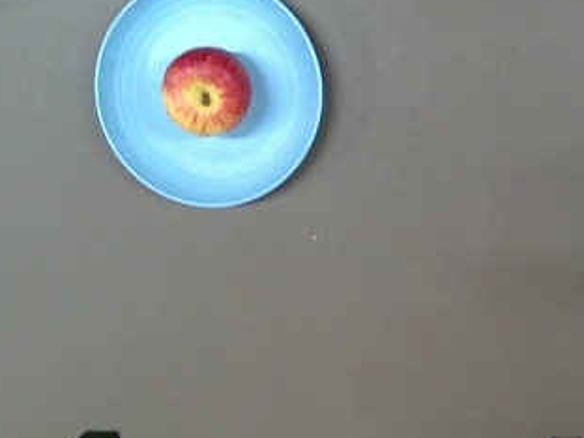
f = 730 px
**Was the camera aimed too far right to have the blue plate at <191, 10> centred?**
yes

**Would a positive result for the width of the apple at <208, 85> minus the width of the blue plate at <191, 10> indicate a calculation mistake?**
yes

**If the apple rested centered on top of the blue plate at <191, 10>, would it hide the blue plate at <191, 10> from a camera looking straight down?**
no

